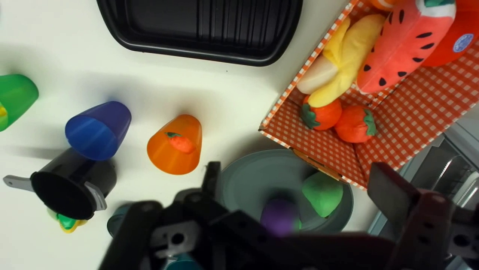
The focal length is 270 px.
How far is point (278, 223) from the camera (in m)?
0.459
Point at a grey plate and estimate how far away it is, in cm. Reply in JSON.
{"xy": [268, 173], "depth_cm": 48.9}
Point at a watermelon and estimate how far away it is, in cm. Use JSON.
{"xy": [418, 23], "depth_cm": 23.2}
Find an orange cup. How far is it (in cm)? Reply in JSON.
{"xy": [173, 146], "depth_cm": 44.7}
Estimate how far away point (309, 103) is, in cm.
35.0
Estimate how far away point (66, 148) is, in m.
0.514
